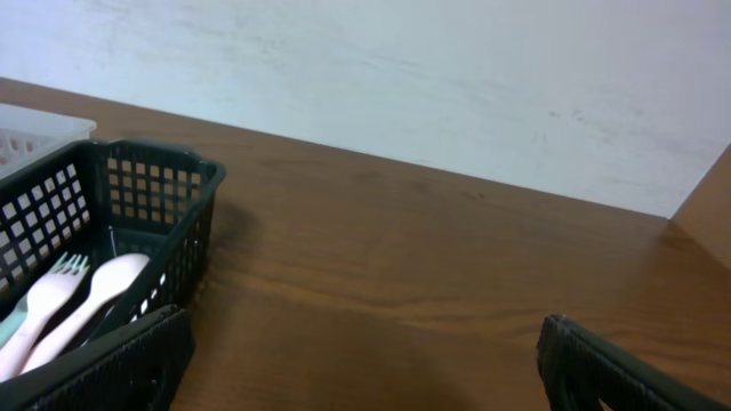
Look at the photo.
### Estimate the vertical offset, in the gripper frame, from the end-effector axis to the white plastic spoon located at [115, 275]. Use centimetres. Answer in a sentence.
Move 9.8 centimetres down.

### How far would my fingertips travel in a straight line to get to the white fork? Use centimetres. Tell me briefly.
Approximately 27.6 centimetres.

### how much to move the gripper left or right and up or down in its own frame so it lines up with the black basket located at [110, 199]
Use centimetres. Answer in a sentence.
Shift 22.9 centimetres left and 6.3 centimetres down.

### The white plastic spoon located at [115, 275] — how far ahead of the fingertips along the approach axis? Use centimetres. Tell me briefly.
About 16.3 centimetres along the axis.

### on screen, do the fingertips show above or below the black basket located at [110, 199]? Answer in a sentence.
In the picture, the fingertips are below the black basket located at [110, 199].

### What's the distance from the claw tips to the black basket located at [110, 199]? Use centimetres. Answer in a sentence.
Distance is 33.0 centimetres.

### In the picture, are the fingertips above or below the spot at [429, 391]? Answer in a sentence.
In the picture, the fingertips are above the spot at [429, 391].

